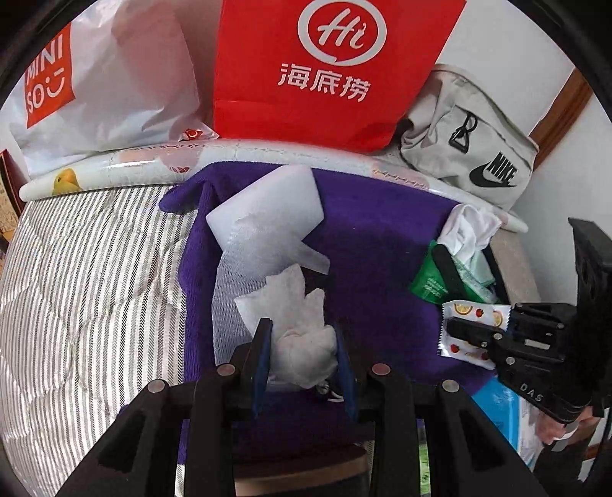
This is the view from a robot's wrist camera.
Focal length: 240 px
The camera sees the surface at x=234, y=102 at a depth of 200 millimetres.
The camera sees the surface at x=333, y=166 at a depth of 203 millimetres.
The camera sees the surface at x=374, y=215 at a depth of 223 millimetres.
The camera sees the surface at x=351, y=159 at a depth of 214 millimetres.
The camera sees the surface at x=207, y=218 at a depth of 137 millimetres.
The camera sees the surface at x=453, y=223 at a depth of 206 millimetres.
